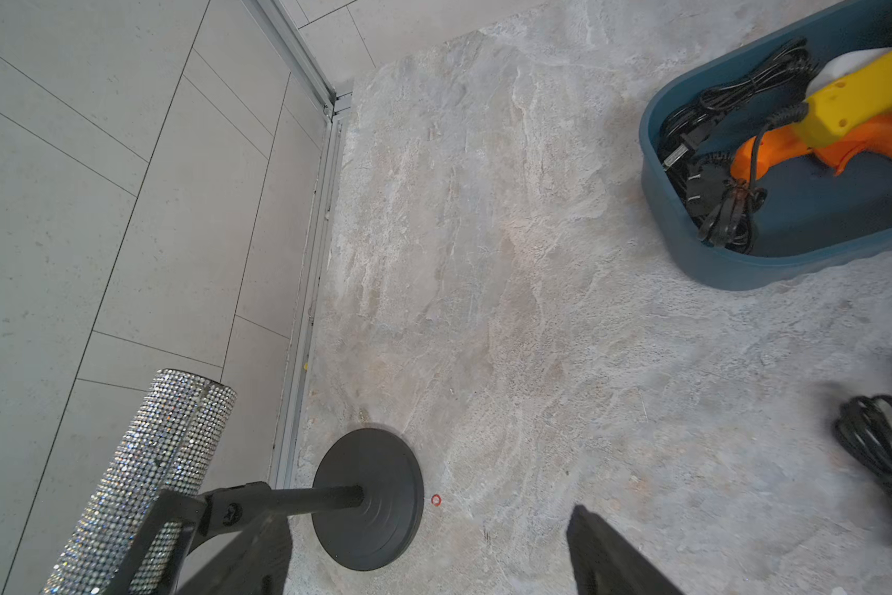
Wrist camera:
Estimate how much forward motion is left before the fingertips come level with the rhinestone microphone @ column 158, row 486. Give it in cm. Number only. 4.2
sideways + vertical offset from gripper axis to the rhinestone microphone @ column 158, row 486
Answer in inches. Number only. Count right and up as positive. [-4.5, -1.4]
